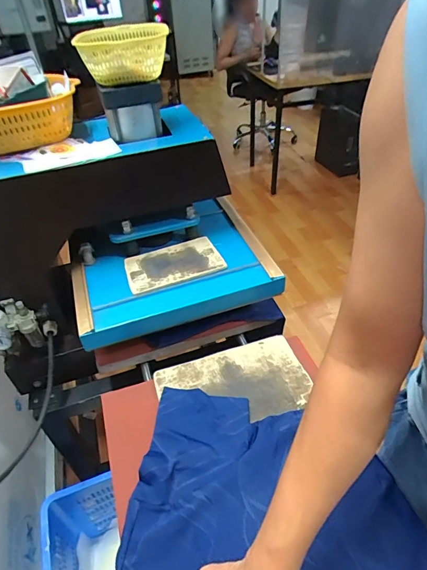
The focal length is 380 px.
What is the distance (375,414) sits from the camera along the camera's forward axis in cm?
38.7

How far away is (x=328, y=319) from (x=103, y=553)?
1.240 meters

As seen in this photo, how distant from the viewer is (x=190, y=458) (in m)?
0.589

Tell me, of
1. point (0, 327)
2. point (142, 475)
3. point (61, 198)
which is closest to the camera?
point (142, 475)

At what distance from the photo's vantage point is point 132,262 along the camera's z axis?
81.0 cm

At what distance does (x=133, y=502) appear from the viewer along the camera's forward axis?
56.0 centimetres

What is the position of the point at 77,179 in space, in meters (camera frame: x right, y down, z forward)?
(-0.245, -0.189, 0.688)

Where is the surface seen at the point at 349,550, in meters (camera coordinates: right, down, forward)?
(0.176, 0.345, 0.494)

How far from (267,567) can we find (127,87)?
2.419ft

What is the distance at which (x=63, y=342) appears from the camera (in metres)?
0.881

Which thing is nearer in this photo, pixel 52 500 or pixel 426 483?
pixel 426 483

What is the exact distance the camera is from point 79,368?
3.053 feet

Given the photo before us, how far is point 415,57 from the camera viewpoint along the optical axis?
220mm

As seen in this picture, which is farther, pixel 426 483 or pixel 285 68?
pixel 285 68

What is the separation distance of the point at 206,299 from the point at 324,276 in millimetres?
1355

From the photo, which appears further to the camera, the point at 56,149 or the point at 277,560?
the point at 56,149

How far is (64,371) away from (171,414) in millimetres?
388

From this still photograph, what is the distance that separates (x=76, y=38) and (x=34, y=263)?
422 mm

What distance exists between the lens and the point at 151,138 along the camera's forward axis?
0.768 m

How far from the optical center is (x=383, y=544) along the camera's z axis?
1.647ft

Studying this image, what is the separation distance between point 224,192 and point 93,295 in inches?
13.32

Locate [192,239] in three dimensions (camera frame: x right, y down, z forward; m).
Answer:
(-0.048, -0.102, 0.861)

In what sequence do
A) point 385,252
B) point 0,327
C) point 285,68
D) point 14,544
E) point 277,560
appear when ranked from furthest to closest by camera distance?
point 285,68
point 14,544
point 0,327
point 277,560
point 385,252
